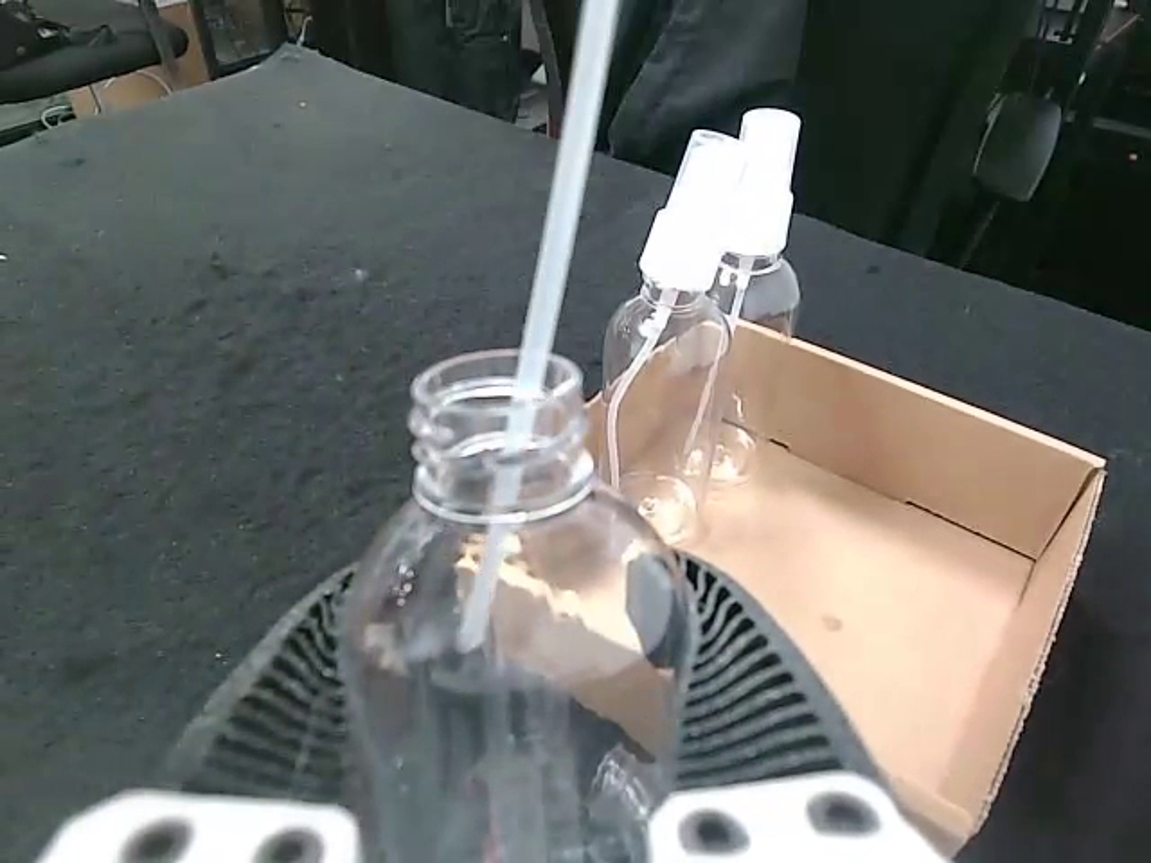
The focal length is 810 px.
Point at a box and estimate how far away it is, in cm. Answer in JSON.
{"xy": [905, 525], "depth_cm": 30.9}
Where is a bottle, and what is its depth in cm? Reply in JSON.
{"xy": [486, 741], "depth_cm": 9.7}
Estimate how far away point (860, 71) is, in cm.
64.4
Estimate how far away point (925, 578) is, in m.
0.292
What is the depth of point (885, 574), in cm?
29.3
